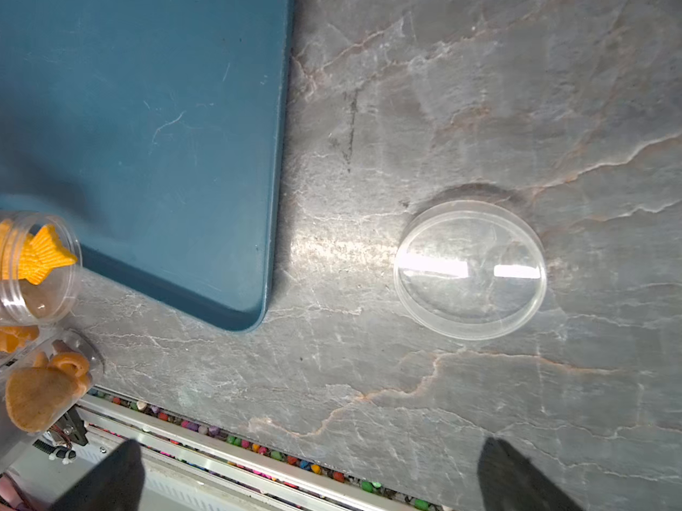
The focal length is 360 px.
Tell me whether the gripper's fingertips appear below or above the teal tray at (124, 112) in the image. The gripper's fingertips appear below the teal tray at (124, 112) in the image.
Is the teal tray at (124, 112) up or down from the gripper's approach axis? Move up.
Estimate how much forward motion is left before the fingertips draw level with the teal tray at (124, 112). 6.3 inches ahead.
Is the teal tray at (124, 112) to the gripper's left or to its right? Looks like left.
